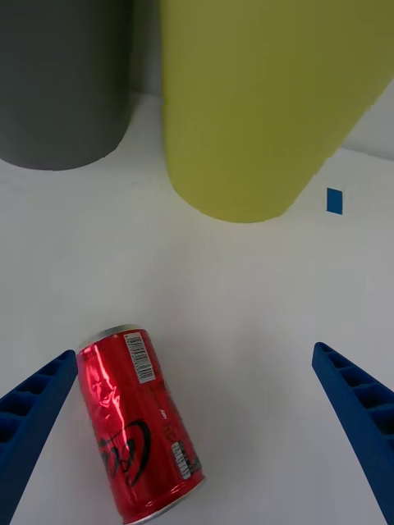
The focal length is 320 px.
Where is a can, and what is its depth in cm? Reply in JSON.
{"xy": [139, 422], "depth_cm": 18.1}
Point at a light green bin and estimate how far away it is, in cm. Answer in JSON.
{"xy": [254, 98], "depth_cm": 20.6}
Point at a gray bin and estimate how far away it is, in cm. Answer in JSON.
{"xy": [62, 74], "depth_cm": 24.1}
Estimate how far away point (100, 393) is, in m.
0.191
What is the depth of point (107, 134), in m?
0.327
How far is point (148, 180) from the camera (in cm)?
34.2
